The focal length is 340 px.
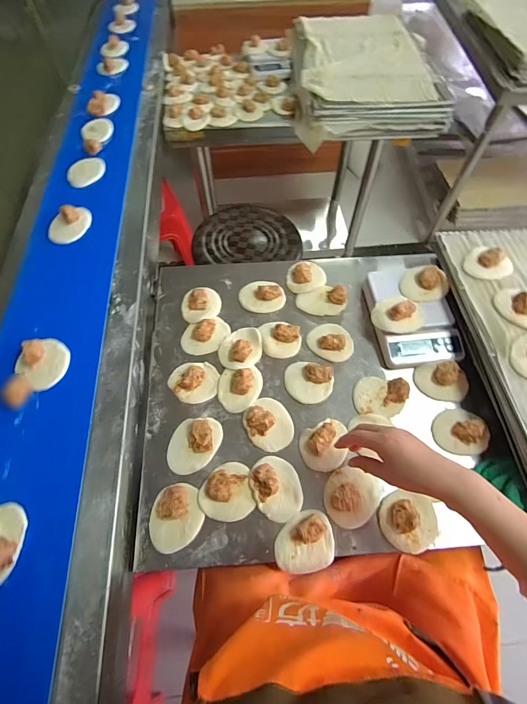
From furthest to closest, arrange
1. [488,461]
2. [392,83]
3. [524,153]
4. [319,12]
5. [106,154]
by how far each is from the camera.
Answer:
[524,153] > [319,12] > [392,83] > [106,154] > [488,461]

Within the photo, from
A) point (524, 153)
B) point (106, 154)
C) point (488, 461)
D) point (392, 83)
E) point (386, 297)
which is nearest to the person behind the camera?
point (488, 461)

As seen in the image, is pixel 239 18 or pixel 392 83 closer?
pixel 392 83

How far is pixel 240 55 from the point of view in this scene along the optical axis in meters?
1.225

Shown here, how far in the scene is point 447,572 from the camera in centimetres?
54.4

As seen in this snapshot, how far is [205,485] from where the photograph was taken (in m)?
0.569

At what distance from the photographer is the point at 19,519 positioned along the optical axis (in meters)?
0.495

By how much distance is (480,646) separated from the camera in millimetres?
484

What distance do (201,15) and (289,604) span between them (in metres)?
2.089

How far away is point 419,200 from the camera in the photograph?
6.380ft

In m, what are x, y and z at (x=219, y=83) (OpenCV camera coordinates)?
(-0.150, -0.919, 1.175)

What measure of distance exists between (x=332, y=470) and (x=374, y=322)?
0.307 m

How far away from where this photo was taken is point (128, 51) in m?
1.216

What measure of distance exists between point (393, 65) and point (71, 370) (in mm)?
1296

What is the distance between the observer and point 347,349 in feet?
2.273

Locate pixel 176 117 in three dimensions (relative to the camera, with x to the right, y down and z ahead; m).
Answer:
(-0.269, -0.721, 1.057)

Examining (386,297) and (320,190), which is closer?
(386,297)

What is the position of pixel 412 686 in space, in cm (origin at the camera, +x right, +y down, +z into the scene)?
(12.1, 27.0, 27.7)

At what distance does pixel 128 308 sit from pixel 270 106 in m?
0.885

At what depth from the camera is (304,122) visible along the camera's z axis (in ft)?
3.387

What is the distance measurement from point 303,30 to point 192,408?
139.5 cm

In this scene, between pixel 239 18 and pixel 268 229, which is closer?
pixel 268 229

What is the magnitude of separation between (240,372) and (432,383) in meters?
0.373
